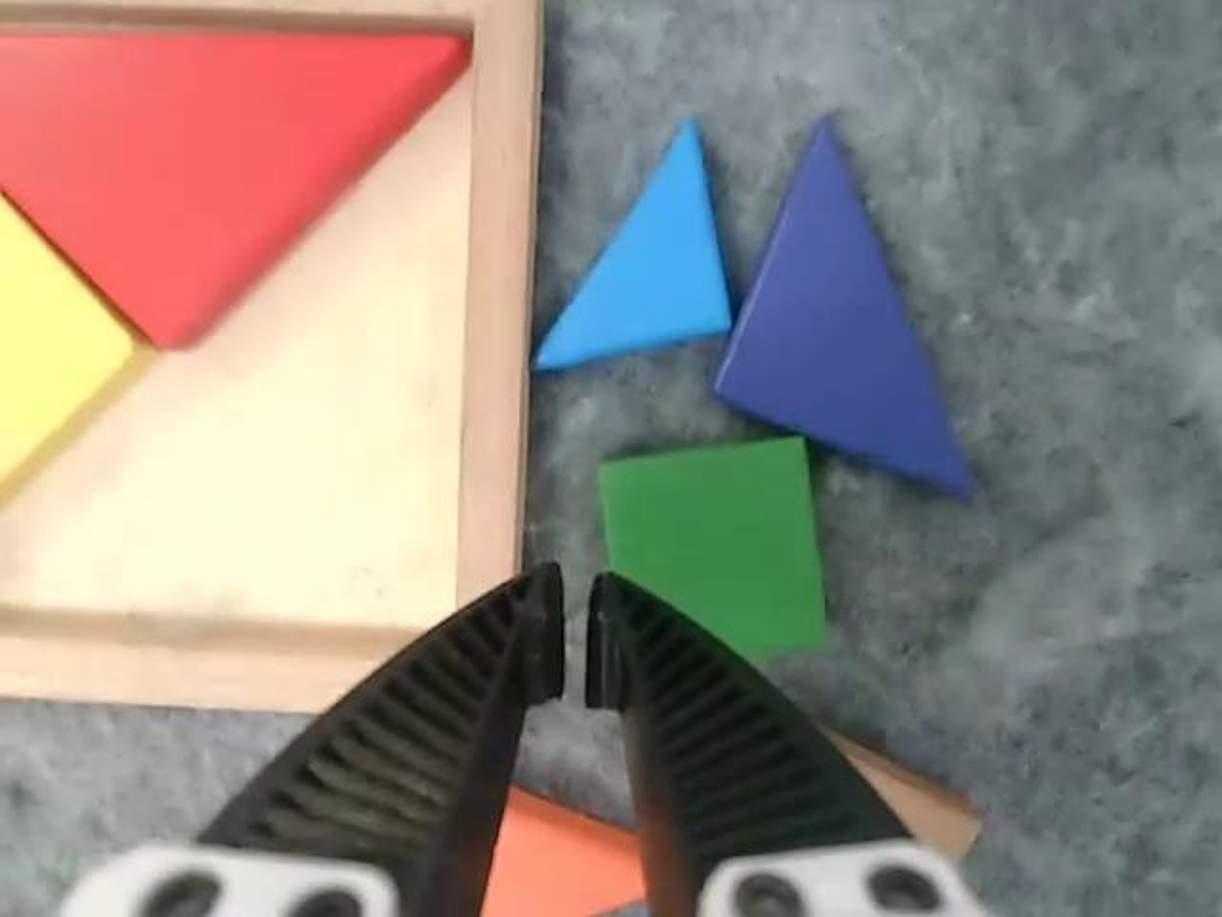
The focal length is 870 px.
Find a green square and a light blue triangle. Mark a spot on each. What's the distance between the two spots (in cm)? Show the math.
Green square: pixel (716, 535), depth ≈ 14.2 cm
Light blue triangle: pixel (650, 268), depth ≈ 14.0 cm
Difference across the image ≈ 4.5 cm
Depth difference = 14.2 − 14.0 = 0.2 cm
Distance = √(difference across the image² + depth difference²) = √(4.5² + 0.2²) = 4.5 cm
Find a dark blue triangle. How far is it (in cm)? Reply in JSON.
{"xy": [835, 329], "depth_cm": 14.0}
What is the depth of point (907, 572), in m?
0.150
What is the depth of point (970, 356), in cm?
14.7
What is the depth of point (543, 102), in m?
0.145
